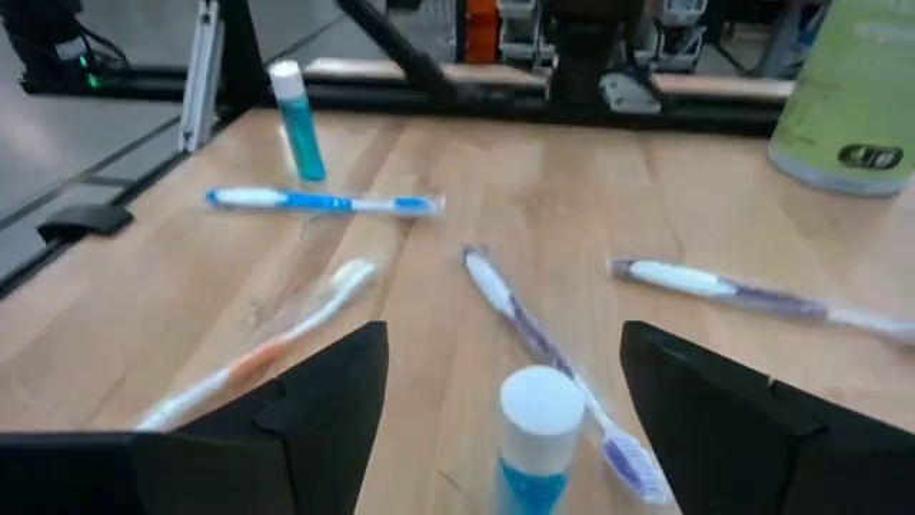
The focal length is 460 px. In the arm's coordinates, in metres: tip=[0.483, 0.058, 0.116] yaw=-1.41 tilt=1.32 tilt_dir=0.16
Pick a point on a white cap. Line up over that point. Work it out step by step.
White cap: pixel (541, 399)
Going straight down, the gripper lands at: (499, 406)
Error right in the image ~ 0.011 m
Error up in the image ~ 0.001 m
Image right, in the arm's axes = (cos(yaw), sin(yaw)) = (cos(-1.41), sin(-1.41)) = (0.160, -0.987)
Image up, in the arm's axes = (-sin(yaw), cos(yaw)) = (0.987, 0.160)
Move = error right * image right + error up * image up = 0.011 * (0.160, -0.987) + 0.001 * (0.987, 0.160) = (0.003, -0.011) m
Goal = tip + move = (0.483, 0.058) + (0.003, -0.011) = (0.486, 0.047) m
Distance to move = sqrt(0.003**2 + (-0.011)**2) = 0.011 m
Lined up to begin with (within 0.02 m)? 0.011 < 0.02, so yes
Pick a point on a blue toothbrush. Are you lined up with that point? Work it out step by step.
Blue toothbrush: pixel (252, 198)
Going straight down, the gripper lands at: (499, 406)
Error right in the image ~ -0.171 m
Error up in the image ~ 0.240 m
Image right, in the arm's axes = (cos(yaw), sin(yaw)) = (cos(-1.41), sin(-1.41)) = (0.160, -0.987)
Image up, in the arm's axes = (-sin(yaw), cos(yaw)) = (0.987, 0.160)
Move = error right * image right + error up * image up = -0.171 * (0.160, -0.987) + 0.240 * (0.987, 0.160) = (0.210, 0.207) m
Goal = tip + move = (0.483, 0.058) + (0.210, 0.207) = (0.693, 0.265) m
Distance to move = sqrt(0.210**2 + 0.207**2) = 0.295 m
Lined up (within 0.02 m)? 0.295 >= 0.02, so no
